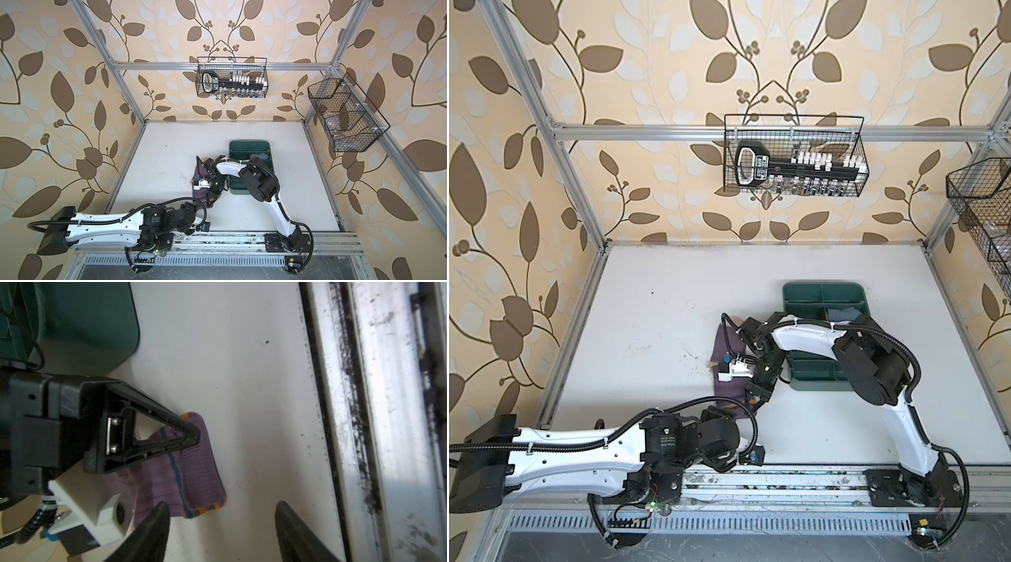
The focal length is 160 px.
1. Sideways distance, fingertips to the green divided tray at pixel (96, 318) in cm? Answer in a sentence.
The left/right displacement of the green divided tray at pixel (96, 318) relative to the tool tip is 12.0 cm to the left.
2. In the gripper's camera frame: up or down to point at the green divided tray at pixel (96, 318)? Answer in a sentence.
In my own camera frame, to point at the green divided tray at pixel (96, 318) I have to go up.
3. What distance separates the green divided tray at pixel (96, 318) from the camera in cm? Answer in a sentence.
The green divided tray at pixel (96, 318) sits 15.0 cm from the camera.
